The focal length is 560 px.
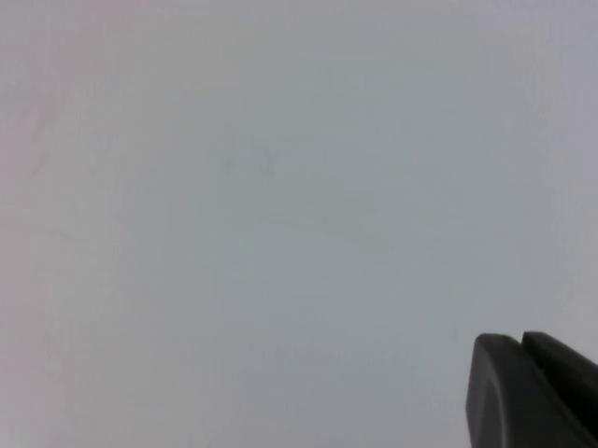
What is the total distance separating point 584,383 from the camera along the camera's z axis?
0.089m

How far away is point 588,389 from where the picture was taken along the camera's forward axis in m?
0.088

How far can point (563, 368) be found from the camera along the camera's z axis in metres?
0.094
